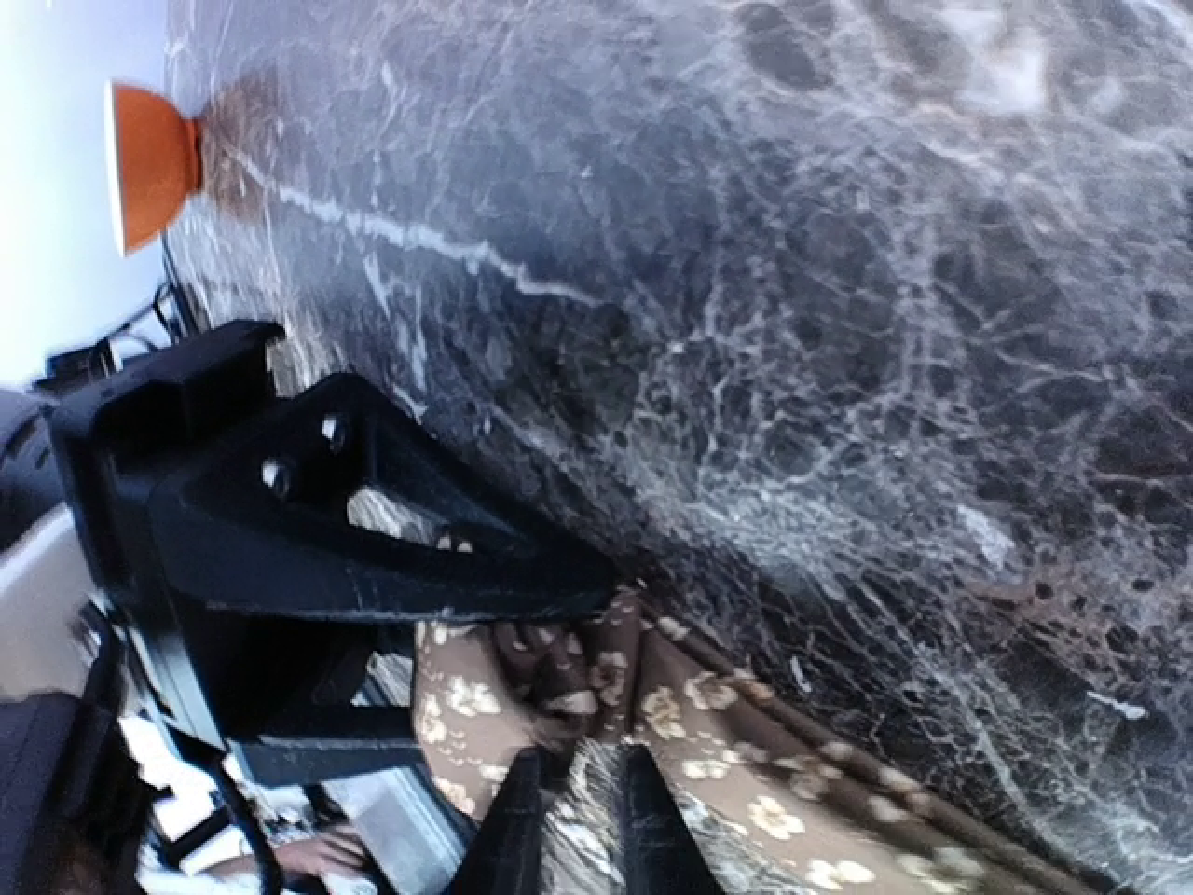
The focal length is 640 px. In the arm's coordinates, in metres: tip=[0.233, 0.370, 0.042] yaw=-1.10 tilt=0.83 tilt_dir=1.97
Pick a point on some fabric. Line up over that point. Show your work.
Fabric: pixel (630, 675)
Going straight down, the gripper lands at: (666, 711)
Gap right in the image ≈ -0.008 m
Gap up in the image ≈ 0.004 m
Image right, in the arm's axes = (cos(yaw), sin(yaw)) = (cos(-1.10), sin(-1.10)) = (0.454, -0.891)
Image up, in the arm's axes = (-sin(yaw), cos(yaw)) = (0.891, 0.454)
Move = gap right · image right + gap up · image up = -0.008 · (0.454, -0.891) + 0.004 · (0.891, 0.454) = (0.000, 0.009) m
Goal = tip + move = (0.233, 0.370) + (0.000, 0.009) = (0.233, 0.379) m
Distance to move = √(0.000² + 0.009²) = 0.009 m
Lined up already (within 0.02 m)? 0.009 < 0.02, so yes
